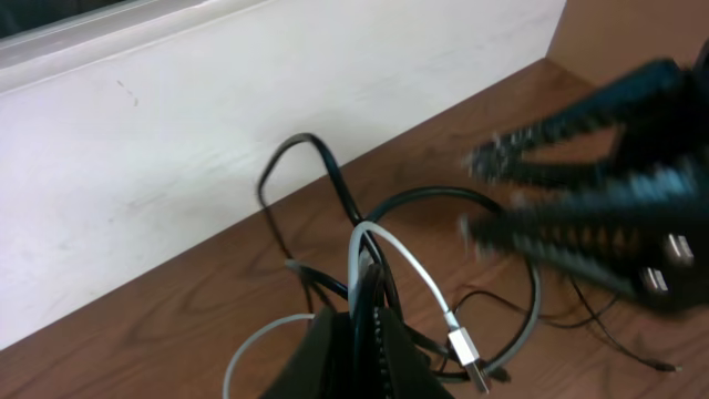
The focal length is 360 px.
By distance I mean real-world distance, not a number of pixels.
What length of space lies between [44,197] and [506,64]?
903 millimetres

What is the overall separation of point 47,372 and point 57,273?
15.3 centimetres

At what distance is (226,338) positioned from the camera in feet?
1.79

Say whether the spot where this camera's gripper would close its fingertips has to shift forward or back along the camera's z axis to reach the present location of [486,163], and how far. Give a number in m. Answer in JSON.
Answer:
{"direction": "forward", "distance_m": 0.072}

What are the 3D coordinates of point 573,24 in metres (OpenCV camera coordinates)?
(0.502, -0.406, 0.826)

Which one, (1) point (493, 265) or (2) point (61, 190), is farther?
(1) point (493, 265)

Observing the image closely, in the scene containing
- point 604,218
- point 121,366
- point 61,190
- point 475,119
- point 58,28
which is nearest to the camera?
point 604,218

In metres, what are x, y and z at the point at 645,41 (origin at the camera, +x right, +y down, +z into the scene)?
(0.588, -0.323, 0.727)

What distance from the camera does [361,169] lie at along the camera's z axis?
732mm

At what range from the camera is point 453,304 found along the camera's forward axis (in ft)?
1.84

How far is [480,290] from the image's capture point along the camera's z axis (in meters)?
0.57

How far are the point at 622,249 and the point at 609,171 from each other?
4.0 cm

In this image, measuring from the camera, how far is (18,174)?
402 millimetres

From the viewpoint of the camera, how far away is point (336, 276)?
0.60m

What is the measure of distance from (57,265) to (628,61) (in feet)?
3.67

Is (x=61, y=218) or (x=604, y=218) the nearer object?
(x=604, y=218)

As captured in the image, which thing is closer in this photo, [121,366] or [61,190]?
[61,190]

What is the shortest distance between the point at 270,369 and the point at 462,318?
0.29m

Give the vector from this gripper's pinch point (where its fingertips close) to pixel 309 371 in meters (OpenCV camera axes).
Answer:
(-0.007, -0.004, -0.033)

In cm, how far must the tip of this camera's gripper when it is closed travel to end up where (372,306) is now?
1.2

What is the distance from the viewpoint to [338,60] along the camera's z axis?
1.826 feet

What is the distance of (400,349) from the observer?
2.77 inches

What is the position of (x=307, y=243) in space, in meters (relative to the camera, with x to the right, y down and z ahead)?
(-0.088, 0.077, 0.638)

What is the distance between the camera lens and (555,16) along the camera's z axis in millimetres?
831

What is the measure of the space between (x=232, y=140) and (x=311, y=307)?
11.26 inches

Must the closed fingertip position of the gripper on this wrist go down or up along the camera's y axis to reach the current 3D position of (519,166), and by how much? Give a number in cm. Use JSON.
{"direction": "up", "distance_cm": 4.9}

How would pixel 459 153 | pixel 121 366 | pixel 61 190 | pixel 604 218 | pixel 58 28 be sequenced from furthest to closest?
pixel 459 153, pixel 121 366, pixel 61 190, pixel 58 28, pixel 604 218
